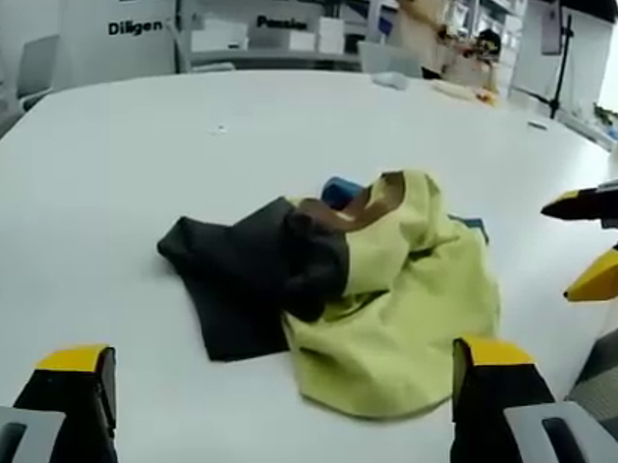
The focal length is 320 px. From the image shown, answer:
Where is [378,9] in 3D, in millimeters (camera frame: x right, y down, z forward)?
(603, -1777, 2097)

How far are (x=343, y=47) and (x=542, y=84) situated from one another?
327.1 cm

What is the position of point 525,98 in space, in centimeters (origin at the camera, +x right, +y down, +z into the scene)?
(136.0, -77.2, 150.8)

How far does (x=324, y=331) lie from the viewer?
0.193 metres

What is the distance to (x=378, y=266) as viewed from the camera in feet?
0.754

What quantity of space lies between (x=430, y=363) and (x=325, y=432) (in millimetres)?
91

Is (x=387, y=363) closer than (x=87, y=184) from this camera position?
Yes

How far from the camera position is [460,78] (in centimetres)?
194.3

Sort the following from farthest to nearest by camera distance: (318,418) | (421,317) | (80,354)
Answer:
(421,317) → (318,418) → (80,354)

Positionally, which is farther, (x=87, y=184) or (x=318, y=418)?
(x=87, y=184)

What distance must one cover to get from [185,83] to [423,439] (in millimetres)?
953

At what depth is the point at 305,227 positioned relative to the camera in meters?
0.235

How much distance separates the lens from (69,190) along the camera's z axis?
31.6 cm

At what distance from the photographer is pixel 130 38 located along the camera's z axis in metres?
1.867

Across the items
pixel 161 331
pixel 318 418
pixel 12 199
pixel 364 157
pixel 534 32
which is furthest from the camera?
pixel 534 32

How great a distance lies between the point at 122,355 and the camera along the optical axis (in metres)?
0.177

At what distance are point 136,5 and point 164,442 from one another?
2.740 m

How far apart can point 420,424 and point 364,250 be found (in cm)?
13.0

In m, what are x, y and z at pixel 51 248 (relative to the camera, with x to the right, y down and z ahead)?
(-0.247, 0.023, 0.236)

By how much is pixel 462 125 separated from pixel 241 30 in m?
2.003

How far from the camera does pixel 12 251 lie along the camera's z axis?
0.711 feet

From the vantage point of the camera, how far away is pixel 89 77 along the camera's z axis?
184.5cm

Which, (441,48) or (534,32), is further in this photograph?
(534,32)
